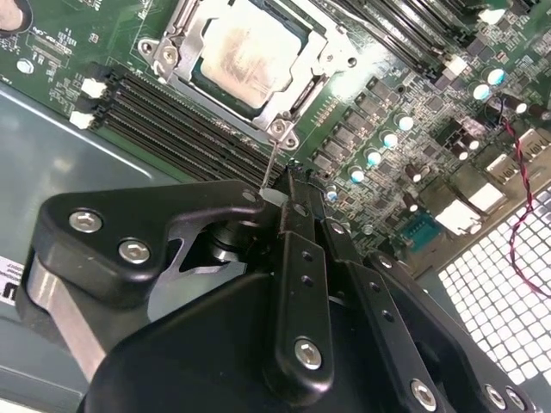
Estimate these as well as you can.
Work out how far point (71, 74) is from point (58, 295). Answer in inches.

6.5

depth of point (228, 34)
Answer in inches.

6.6

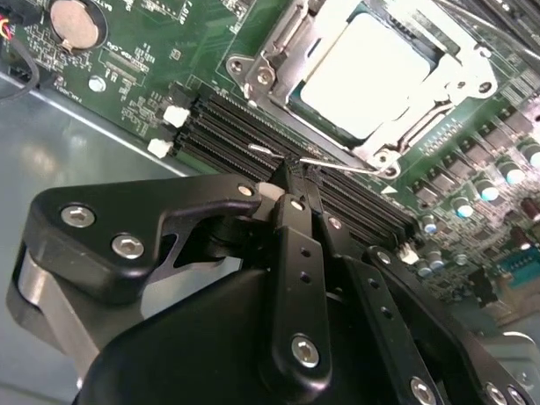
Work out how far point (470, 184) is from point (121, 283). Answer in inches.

7.1

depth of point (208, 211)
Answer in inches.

3.8

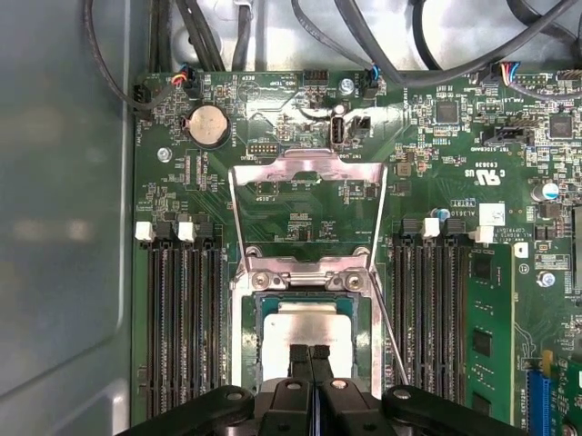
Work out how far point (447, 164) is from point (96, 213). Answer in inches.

6.7

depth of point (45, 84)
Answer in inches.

4.9

